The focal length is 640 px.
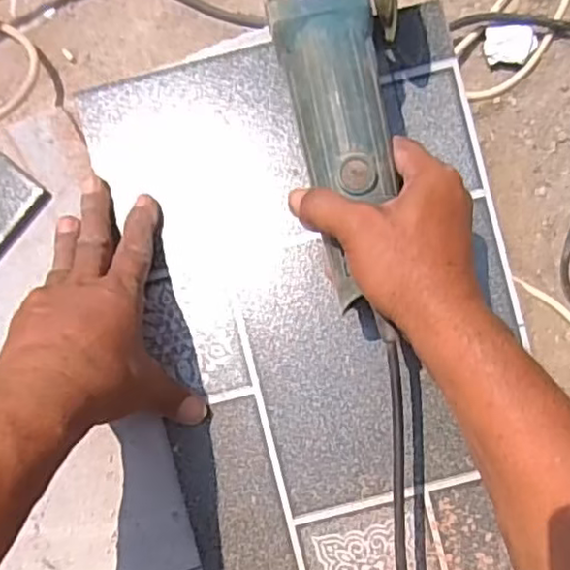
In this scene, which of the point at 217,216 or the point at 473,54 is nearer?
the point at 217,216

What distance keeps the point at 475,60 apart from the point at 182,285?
340 millimetres

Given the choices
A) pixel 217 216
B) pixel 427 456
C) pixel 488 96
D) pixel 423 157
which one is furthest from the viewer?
pixel 488 96

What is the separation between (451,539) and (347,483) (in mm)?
86

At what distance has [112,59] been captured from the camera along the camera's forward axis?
634 mm

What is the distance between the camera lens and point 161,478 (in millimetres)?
479

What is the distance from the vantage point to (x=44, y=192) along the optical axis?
531mm

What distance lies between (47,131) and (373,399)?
320 mm

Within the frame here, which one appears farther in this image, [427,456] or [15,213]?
[15,213]

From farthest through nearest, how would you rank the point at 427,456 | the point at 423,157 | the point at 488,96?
the point at 488,96
the point at 427,456
the point at 423,157

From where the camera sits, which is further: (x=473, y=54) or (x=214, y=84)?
(x=473, y=54)

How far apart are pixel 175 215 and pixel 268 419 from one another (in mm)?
166

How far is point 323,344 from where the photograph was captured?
470mm

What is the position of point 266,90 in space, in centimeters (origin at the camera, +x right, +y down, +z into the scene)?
(-1.0, -13.9, 50.5)

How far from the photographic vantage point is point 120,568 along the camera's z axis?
475 millimetres

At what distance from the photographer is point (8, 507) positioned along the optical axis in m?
0.310

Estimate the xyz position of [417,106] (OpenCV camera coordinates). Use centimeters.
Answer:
(10.0, -12.9, 48.8)

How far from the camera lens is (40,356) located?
376 millimetres

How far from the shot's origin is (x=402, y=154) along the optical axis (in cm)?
41.4

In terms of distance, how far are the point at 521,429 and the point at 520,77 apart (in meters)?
0.399

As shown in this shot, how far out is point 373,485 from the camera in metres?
0.448

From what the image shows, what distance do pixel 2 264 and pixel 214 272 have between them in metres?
0.164

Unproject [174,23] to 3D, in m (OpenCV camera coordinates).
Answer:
(-0.090, -0.223, 0.623)
